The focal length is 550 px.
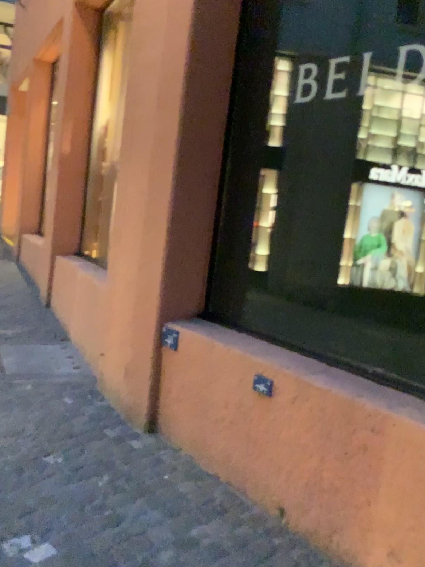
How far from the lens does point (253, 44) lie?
2999 millimetres

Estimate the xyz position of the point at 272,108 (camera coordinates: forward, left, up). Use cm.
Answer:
(288, -31, 91)

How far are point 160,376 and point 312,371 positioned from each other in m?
1.05

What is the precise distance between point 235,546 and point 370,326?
3.43 ft

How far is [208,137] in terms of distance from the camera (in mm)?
3085

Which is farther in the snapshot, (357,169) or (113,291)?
(113,291)

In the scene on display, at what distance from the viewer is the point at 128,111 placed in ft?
11.5

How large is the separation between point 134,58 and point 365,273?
2147 millimetres

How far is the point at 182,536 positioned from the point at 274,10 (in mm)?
2557

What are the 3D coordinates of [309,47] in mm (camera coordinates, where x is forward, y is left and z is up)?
(2686, -473, 1152)

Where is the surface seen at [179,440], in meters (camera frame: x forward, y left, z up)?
(2.98, 0.18, -0.84)

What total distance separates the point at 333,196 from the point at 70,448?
184cm

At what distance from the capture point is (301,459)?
229cm

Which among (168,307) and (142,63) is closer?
(168,307)

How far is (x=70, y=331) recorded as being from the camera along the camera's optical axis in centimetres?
493

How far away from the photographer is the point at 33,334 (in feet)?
16.2

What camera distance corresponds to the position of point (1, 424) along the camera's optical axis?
10.2 feet

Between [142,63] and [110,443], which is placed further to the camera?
[142,63]

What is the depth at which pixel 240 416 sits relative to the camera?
2592mm

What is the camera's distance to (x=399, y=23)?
2.29 meters

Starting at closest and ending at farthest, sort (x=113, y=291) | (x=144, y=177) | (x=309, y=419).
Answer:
(x=309, y=419) → (x=144, y=177) → (x=113, y=291)

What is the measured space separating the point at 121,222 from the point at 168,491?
5.28ft

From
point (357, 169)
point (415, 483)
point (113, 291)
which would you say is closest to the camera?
point (415, 483)
